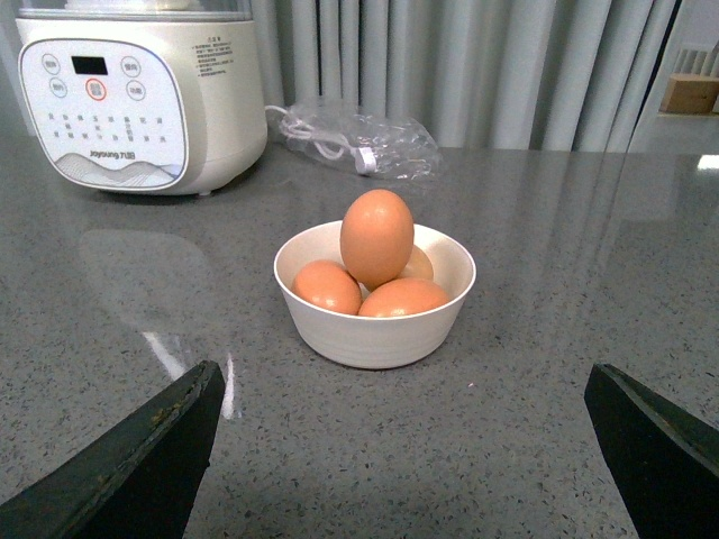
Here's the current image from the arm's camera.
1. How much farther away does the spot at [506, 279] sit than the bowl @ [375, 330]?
About 120 mm.
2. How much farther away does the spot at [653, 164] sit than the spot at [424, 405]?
About 379 mm.
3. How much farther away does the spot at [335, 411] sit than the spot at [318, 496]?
About 40 mm.
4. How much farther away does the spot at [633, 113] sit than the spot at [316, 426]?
About 418 mm.
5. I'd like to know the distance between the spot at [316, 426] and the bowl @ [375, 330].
About 56 mm.
